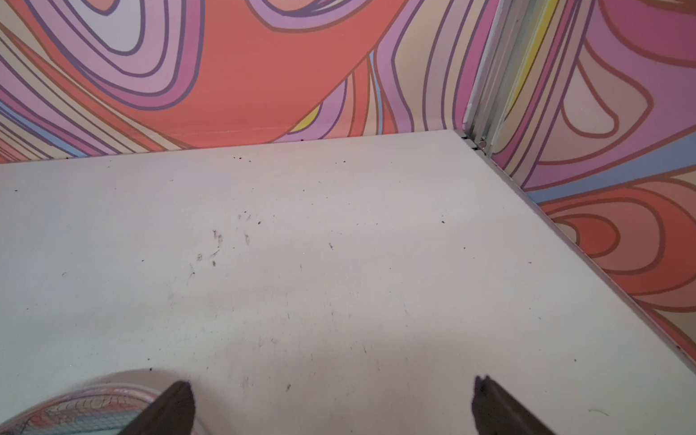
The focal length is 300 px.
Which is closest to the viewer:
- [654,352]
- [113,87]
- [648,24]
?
[654,352]

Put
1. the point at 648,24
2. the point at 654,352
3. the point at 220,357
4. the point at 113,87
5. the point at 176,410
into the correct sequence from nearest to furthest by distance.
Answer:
the point at 176,410, the point at 220,357, the point at 654,352, the point at 648,24, the point at 113,87

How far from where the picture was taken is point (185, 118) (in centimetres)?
38.1

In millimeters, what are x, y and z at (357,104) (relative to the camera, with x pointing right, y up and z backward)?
(12, 145, -419)

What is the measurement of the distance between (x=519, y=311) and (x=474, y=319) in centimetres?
3.6

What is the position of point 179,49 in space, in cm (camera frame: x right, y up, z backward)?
(-19.5, 18.0, -33.9)

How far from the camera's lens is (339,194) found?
0.311m

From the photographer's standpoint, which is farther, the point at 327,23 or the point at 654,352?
the point at 327,23

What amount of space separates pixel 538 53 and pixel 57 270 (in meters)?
0.527

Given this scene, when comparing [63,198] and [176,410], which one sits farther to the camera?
[63,198]

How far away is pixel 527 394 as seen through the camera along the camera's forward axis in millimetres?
180

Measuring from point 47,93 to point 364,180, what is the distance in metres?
0.381

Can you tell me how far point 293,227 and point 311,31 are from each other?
23.1 cm

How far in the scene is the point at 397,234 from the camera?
10.77 inches

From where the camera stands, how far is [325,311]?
0.211 m

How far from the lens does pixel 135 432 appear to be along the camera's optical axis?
0.068m

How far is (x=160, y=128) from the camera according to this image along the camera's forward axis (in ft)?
1.250

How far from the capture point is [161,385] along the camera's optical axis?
0.168m

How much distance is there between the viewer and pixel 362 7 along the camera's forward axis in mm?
356

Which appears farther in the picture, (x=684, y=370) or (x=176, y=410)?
(x=684, y=370)

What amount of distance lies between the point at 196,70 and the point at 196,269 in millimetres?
245

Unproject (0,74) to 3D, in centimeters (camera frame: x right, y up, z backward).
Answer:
(-38.7, 14.9, -31.3)

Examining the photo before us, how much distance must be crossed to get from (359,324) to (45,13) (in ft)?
1.397
